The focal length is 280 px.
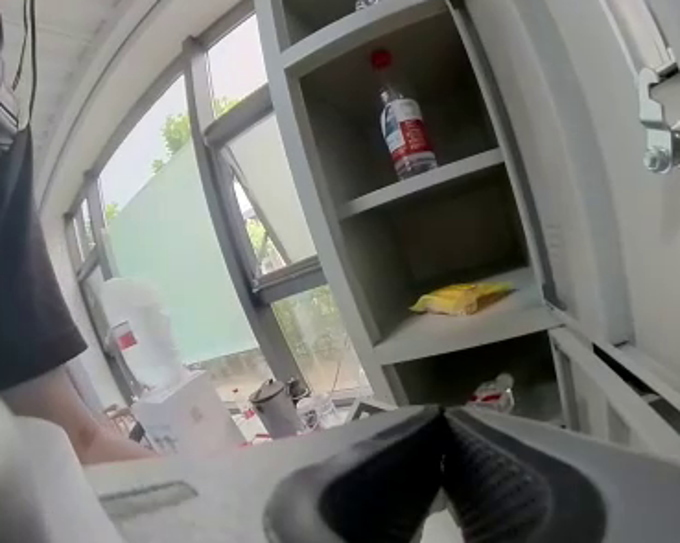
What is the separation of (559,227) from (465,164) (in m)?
0.168

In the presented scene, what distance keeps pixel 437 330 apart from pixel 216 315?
66.15 inches

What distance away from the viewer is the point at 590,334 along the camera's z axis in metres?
0.165

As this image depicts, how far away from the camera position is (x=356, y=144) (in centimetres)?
55.1

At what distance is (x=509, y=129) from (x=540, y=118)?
0.357 feet

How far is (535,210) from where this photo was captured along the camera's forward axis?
256 mm

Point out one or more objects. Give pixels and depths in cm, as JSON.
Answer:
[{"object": "red-labelled bottle", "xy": [406, 131], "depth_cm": 38.2}]

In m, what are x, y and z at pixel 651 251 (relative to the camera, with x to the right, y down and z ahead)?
(0.173, -0.013, 0.093)

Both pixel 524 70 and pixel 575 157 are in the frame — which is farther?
pixel 524 70

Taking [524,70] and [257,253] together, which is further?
[257,253]

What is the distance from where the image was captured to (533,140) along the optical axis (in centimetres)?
20.6

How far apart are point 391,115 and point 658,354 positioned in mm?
433

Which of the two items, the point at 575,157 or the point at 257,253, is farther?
the point at 257,253

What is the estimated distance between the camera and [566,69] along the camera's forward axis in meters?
0.120

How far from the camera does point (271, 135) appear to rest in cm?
135.6

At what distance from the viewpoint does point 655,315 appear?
9.8 cm

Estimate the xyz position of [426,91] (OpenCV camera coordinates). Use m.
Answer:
(0.171, -0.417, 0.551)

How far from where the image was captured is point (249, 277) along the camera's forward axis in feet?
4.998
